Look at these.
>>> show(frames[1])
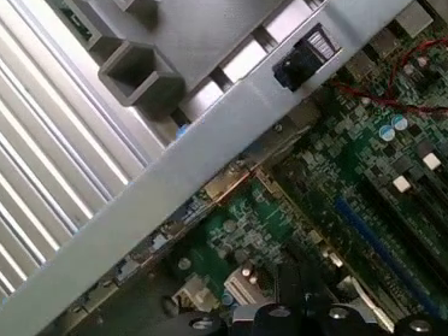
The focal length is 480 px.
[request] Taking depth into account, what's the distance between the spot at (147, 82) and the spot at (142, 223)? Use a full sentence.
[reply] The spot at (147, 82) and the spot at (142, 223) sit about 15.0 centimetres from each other.
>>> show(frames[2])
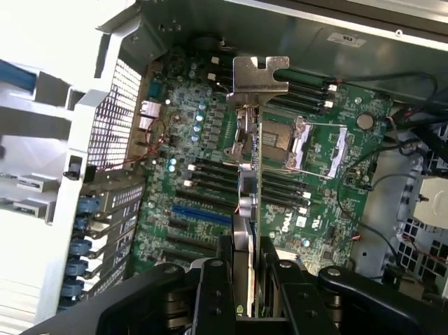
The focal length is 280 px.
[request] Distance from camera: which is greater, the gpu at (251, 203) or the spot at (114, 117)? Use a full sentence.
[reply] Ranking the gpu at (251, 203) and the spot at (114, 117) by depth, the farther comes out as the spot at (114, 117).
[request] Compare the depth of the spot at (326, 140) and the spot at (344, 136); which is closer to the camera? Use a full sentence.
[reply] Measured from the camera, the closer of the spot at (326, 140) and the spot at (344, 136) is the spot at (344, 136).
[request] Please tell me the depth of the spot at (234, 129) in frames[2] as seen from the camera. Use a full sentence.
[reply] The depth at the spot at (234, 129) in frames[2] is 35.4 centimetres.
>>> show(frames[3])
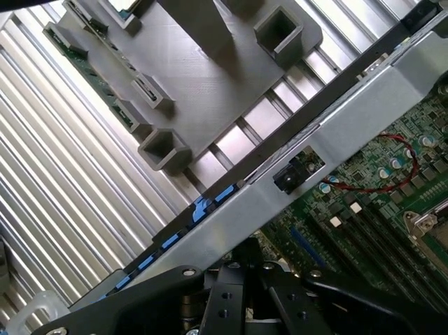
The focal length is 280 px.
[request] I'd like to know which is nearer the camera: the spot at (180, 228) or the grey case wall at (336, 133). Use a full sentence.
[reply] Between the spot at (180, 228) and the grey case wall at (336, 133), the one that comes first in depth is the grey case wall at (336, 133).
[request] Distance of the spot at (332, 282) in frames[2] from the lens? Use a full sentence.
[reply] The distance between the camera and the spot at (332, 282) in frames[2] comes out to 9.7 centimetres.
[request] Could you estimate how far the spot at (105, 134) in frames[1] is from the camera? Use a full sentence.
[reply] Measured from the camera, the spot at (105, 134) in frames[1] is 34.9 centimetres away.
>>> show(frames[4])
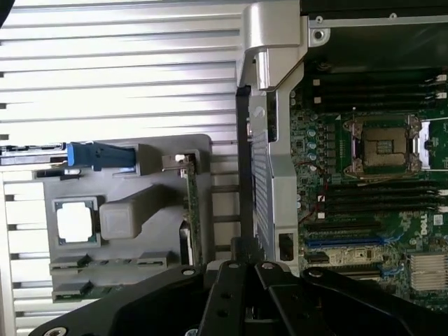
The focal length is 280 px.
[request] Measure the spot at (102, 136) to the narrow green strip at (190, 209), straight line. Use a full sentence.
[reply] distance from the spot at (102, 136) to the narrow green strip at (190, 209) is roughly 17.4 centimetres
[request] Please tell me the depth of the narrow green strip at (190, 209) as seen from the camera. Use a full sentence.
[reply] From the lens, the narrow green strip at (190, 209) is about 27.7 centimetres away.
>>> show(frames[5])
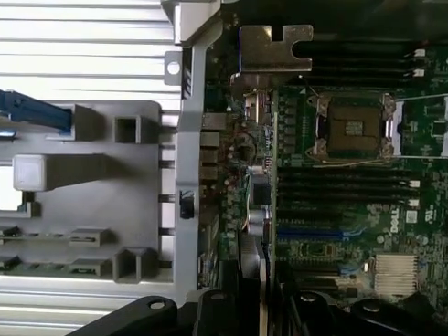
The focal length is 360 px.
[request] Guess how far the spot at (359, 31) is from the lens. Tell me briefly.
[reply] The spot at (359, 31) is at a depth of 35.5 centimetres.
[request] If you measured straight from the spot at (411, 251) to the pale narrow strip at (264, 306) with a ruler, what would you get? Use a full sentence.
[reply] The straight-line distance between the spot at (411, 251) and the pale narrow strip at (264, 306) is 31.8 centimetres.
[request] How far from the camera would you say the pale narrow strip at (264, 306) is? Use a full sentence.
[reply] In this image, the depth of the pale narrow strip at (264, 306) is roughly 13.6 centimetres.
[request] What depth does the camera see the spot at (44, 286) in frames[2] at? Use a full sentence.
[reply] The estimated depth of the spot at (44, 286) in frames[2] from the camera is 21.9 centimetres.
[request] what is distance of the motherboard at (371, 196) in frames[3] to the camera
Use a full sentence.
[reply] The camera is separated from the motherboard at (371, 196) in frames[3] by 24.2 centimetres.
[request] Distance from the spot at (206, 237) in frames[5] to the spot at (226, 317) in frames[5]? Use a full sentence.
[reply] As the crow flies, the spot at (226, 317) in frames[5] to the spot at (206, 237) in frames[5] is 18.9 centimetres.
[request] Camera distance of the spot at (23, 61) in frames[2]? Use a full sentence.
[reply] The range from the camera to the spot at (23, 61) in frames[2] is 38.4 centimetres.
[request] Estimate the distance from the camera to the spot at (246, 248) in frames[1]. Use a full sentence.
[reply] Measured from the camera, the spot at (246, 248) in frames[1] is 30.8 centimetres away.
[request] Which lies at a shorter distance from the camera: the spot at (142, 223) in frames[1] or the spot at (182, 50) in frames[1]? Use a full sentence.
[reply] Checking the spot at (142, 223) in frames[1] against the spot at (182, 50) in frames[1], the one with less depth is the spot at (142, 223) in frames[1].
